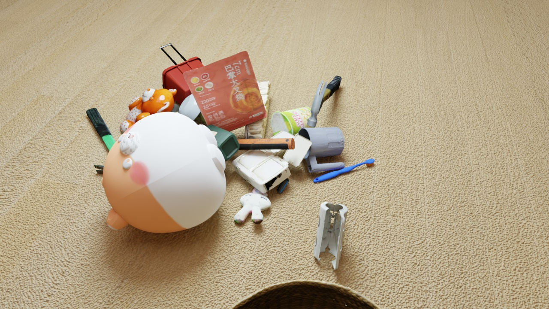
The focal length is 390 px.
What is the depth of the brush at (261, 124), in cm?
117.7
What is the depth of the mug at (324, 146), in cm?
105.4
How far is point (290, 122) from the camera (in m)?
1.08
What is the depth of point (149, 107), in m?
1.10
